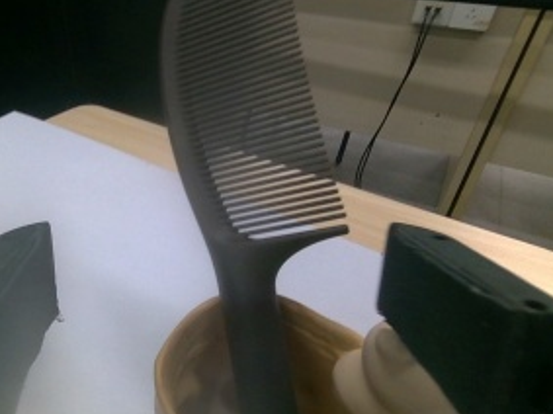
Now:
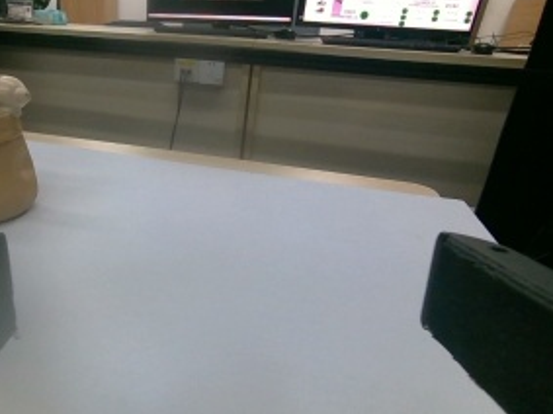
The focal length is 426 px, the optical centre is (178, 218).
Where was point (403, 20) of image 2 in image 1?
out of view
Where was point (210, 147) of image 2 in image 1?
[441, 115]
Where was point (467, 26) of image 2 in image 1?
out of view
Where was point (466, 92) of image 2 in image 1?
out of view
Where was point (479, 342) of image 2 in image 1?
on the gripper
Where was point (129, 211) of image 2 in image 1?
out of view
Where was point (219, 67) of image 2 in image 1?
[491, 4]
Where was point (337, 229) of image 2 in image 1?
out of view
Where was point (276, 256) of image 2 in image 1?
out of view
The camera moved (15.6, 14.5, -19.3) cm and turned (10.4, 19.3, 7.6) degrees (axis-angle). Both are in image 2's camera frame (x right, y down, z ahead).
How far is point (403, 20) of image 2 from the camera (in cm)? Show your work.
Match in image 1: out of view, so can't triangulate
Depth: about 151.0 cm
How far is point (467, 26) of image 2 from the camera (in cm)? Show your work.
Match in image 1: out of view, so can't triangulate
Depth: about 145.6 cm
